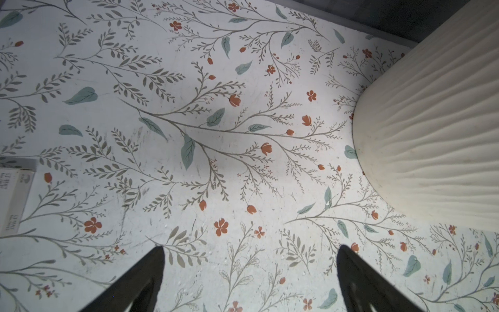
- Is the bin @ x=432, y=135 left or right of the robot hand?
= right
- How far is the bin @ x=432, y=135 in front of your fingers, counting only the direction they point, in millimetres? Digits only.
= 90
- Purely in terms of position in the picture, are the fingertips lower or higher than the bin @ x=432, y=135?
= lower
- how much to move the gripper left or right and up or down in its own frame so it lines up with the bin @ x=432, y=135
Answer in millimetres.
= 172 right / 31 up
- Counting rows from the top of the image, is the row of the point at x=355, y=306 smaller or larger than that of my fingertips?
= larger
